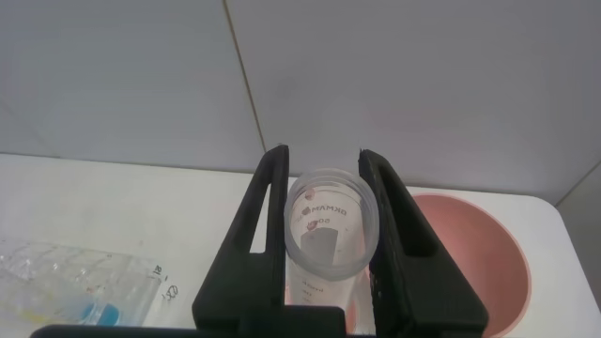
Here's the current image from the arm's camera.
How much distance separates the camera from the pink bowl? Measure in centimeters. 31.7 cm
